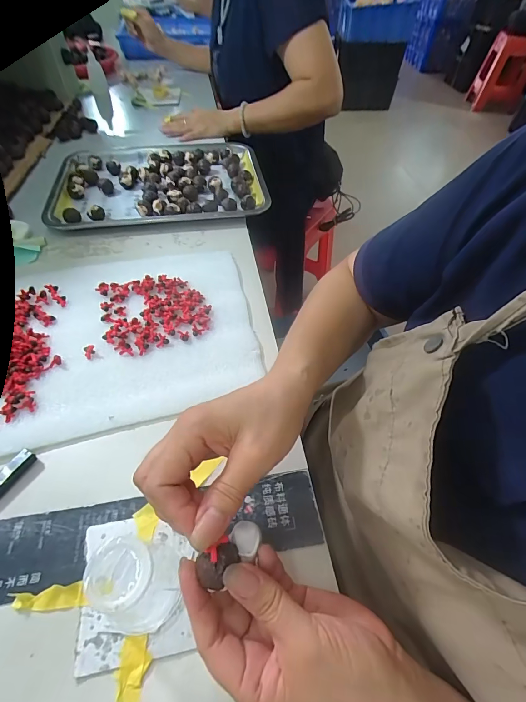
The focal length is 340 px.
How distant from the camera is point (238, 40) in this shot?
0.699 meters

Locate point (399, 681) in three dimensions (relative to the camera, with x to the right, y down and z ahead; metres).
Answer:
(0.071, 0.171, 0.176)

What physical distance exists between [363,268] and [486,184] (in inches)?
4.84

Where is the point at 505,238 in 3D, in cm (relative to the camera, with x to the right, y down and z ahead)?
(13.5, -6.3, 18.9)

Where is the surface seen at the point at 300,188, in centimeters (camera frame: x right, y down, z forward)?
(10.4, -45.8, 95.8)

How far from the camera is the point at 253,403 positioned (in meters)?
0.210

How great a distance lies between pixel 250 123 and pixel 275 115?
6.2 centimetres

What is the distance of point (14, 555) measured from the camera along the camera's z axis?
0.262m

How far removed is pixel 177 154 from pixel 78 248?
291 mm

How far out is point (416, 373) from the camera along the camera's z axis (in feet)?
0.697

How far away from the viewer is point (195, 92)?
3.565 ft

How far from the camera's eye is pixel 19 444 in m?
0.311

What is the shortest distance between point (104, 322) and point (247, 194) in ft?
1.055

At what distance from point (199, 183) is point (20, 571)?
0.570 meters

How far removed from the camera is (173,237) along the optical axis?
51.8 centimetres

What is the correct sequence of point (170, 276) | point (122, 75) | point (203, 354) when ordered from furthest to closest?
point (122, 75)
point (170, 276)
point (203, 354)

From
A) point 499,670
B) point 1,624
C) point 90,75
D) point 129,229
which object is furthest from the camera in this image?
point 90,75

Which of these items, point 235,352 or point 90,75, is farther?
point 90,75

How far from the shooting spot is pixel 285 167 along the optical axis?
874mm

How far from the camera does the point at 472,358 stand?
203mm

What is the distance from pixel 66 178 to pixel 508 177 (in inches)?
25.27

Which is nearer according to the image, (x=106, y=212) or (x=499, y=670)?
(x=499, y=670)

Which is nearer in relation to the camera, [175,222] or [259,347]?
[259,347]
